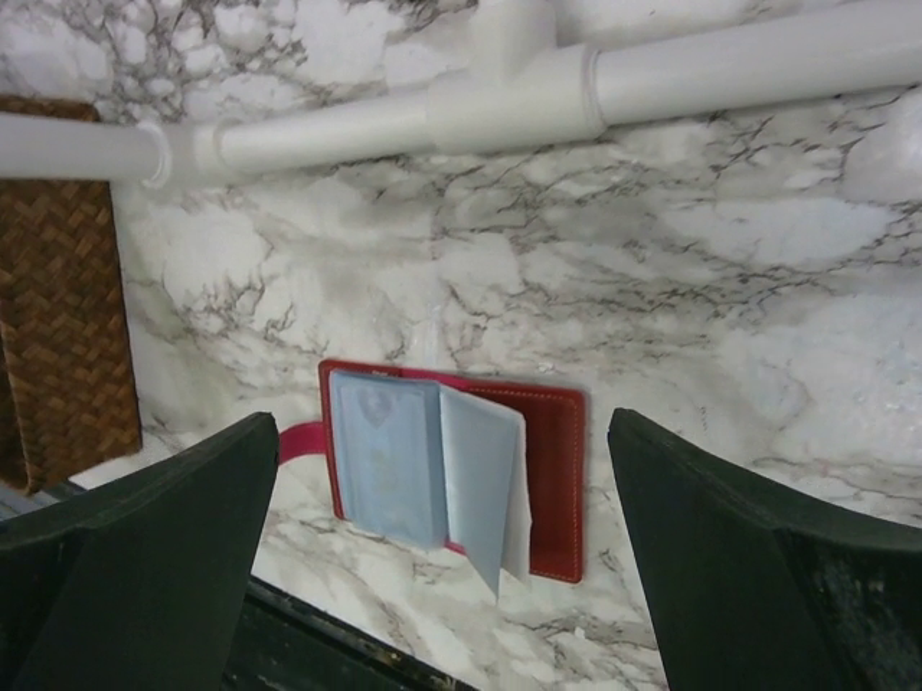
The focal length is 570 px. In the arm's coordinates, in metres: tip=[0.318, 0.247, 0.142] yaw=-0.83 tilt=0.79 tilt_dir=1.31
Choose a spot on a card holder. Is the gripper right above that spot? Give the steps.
Card holder: at (552, 411)
Going straight down, the gripper lands at: (583, 334)
Error right in the picture ≈ -0.012 m
Error up in the picture ≈ -0.037 m
Picture right, in the arm's axes = (cos(yaw), sin(yaw)) = (cos(-0.83), sin(-0.83)) = (0.675, -0.738)
Picture up, in the arm's axes = (-sin(yaw), cos(yaw)) = (0.738, 0.675)
Move = error right · picture right + error up · picture up = -0.012 · (0.675, -0.738) + (-0.037) · (0.738, 0.675) = (-0.035, -0.016) m
New position = tip + move = (0.318, 0.247) + (-0.035, -0.016) = (0.283, 0.231) m
Distance to move = √((-0.035)² + (-0.016)²) = 0.038 m
Lined up (within 0.02 m)? 0.038 ≥ 0.02, so no
